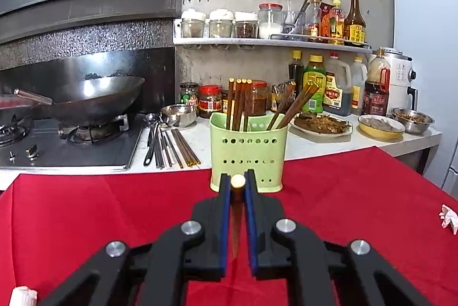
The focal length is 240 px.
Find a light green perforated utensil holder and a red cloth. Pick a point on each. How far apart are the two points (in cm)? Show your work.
Light green perforated utensil holder: pixel (257, 149), depth ≈ 42.3 cm
Red cloth: pixel (47, 223), depth ≈ 29.9 cm
Offset in the image plane ≈ 39.2 cm
Depth offset = 42.3 - 29.9 = 12.4 cm
Straight-line distance = √(offset in the image plane² + depth offset²) = √(39.2² + 12.4²) = 41.1 cm
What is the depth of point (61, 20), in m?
0.66
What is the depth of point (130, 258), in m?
0.07
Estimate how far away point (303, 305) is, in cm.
4.5
